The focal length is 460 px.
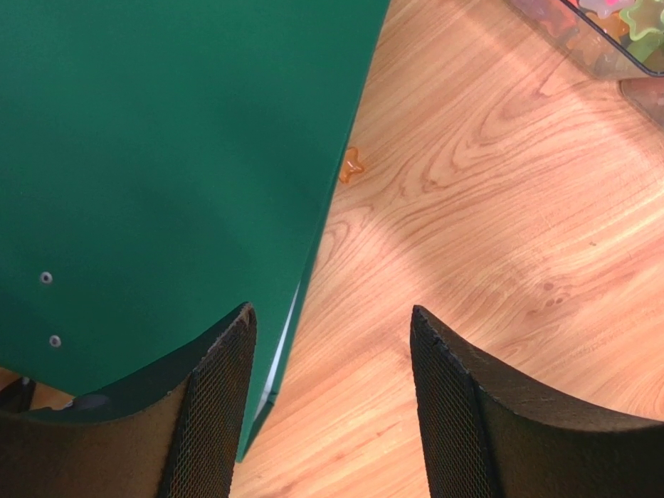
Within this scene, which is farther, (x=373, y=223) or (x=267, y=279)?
(x=373, y=223)

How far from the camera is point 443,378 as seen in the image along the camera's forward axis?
10.2 centimetres

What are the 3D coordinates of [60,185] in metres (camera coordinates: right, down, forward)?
(-0.145, -0.034, 0.246)

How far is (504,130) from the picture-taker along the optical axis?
249 mm

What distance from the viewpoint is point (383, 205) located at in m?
0.274

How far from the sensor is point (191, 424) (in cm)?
8.1

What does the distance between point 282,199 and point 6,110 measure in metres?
0.159

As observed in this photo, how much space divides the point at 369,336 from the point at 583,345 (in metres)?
0.132

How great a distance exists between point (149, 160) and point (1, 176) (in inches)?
3.41

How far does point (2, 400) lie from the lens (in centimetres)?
36.1

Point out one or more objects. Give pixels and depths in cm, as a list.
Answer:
- green folder (108,154): 24.1 cm

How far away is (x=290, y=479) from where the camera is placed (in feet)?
1.163

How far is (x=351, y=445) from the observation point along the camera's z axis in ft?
1.097

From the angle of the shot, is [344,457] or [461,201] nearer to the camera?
[461,201]

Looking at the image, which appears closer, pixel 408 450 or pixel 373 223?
pixel 373 223

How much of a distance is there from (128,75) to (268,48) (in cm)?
7.5

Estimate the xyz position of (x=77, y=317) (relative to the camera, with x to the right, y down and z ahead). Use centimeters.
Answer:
(-13.8, 3.7, 24.9)

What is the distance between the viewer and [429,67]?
0.806 feet
